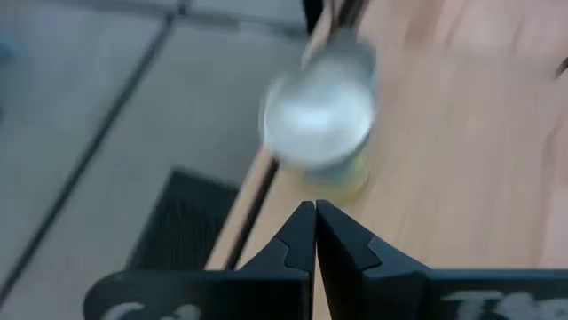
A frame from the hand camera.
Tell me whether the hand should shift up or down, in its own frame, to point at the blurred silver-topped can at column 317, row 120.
Up.

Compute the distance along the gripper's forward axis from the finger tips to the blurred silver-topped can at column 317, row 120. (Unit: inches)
2.2 in.

